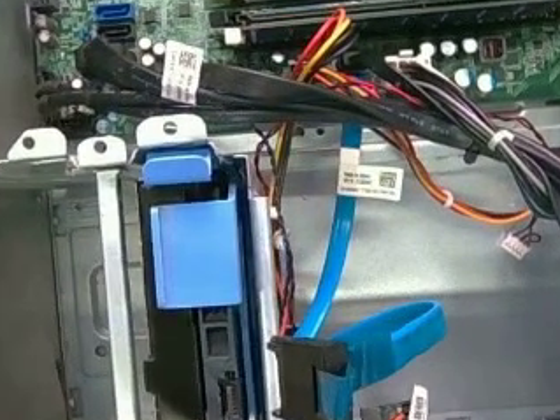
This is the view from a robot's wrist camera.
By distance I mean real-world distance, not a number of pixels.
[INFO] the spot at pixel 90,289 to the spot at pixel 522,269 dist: 201 mm
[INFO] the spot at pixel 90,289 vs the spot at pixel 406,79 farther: The spot at pixel 90,289
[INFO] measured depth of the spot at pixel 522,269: 331 mm
